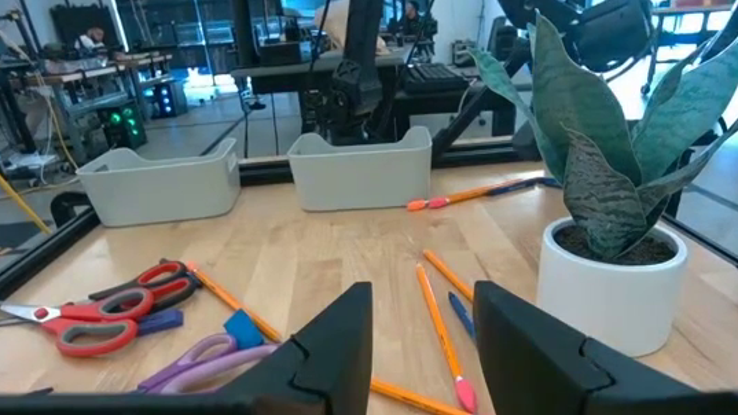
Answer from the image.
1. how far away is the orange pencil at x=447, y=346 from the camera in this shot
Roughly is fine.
0.3 m
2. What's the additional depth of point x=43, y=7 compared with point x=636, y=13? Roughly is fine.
3.8 m
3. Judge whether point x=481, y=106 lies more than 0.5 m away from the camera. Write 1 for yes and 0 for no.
1
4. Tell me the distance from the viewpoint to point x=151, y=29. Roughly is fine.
4.7 m
